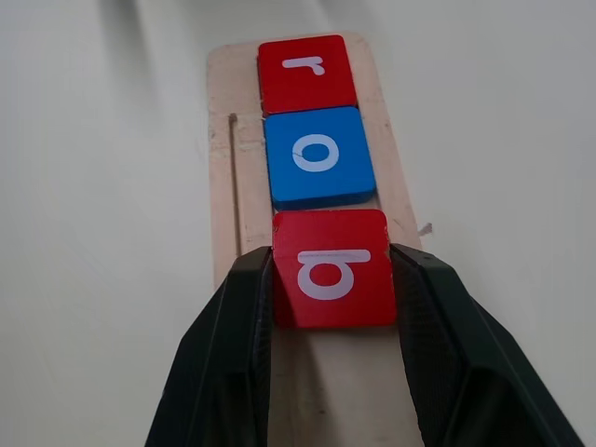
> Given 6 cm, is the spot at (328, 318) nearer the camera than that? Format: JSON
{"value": false}
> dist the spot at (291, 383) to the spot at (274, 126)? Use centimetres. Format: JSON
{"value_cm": 7.3}
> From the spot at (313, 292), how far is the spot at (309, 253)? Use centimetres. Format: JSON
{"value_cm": 1.0}
